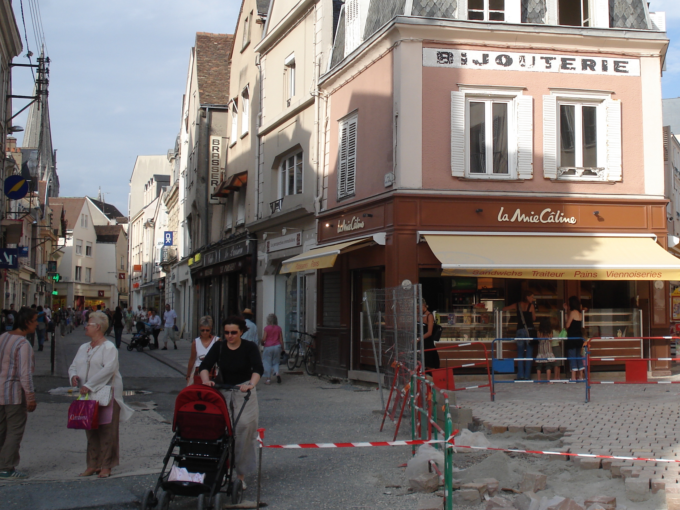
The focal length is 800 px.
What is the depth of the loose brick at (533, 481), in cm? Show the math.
Opposite edges: (519, 482), (546, 482)
Actual span ≈ 23.0 cm
Span in the image = 546 − 519 = 27 px
Distance = focal length × actual span ÷ span in the image = 800 × 23.0 ÷ 27 = 681.5 cm
